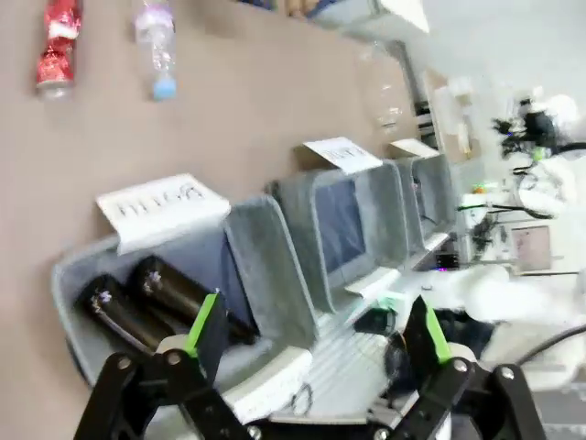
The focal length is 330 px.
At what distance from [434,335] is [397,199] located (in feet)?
1.981

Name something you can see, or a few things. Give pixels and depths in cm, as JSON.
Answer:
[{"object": "BOTTLE basket", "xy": [266, 266], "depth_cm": 46.7}]

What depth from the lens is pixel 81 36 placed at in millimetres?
321

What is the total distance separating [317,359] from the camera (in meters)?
0.788

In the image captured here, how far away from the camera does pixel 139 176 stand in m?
0.389

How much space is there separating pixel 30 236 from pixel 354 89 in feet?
2.412

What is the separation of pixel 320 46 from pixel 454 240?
1629mm

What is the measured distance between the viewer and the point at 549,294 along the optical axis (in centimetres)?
65.1

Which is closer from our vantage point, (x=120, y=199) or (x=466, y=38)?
(x=120, y=199)

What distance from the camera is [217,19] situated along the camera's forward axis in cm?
48.1

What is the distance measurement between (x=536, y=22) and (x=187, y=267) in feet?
12.317

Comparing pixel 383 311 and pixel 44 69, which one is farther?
pixel 383 311

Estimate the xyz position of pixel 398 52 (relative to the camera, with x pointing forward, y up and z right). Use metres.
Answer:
(3.038, 1.796, 1.102)

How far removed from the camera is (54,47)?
262 mm

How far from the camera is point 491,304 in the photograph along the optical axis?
0.756m

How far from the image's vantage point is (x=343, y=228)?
2.169ft

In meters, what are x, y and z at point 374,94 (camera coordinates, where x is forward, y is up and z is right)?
(0.830, 0.349, 0.217)

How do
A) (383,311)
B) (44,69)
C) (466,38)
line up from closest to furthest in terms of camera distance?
1. (44,69)
2. (383,311)
3. (466,38)
